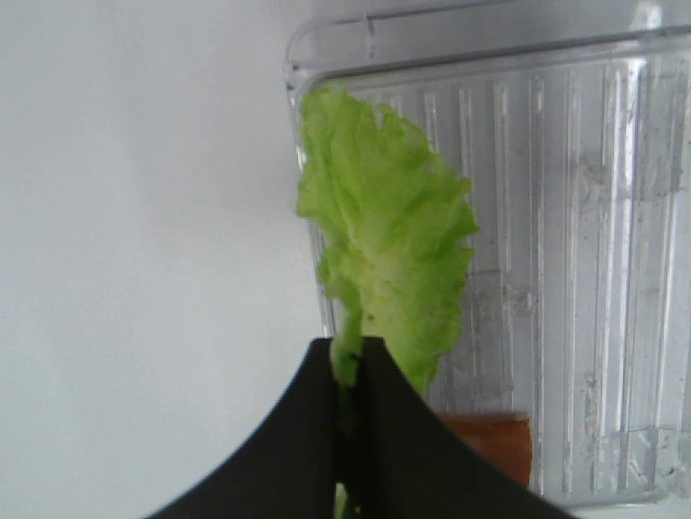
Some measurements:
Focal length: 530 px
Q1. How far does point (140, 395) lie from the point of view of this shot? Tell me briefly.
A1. 0.212 meters or so.

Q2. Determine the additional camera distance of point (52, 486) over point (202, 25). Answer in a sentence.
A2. I'd say 0.058 meters.

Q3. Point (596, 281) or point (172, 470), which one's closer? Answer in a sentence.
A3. That would be point (596, 281).

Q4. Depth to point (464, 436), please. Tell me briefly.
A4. 0.207 meters, roughly.

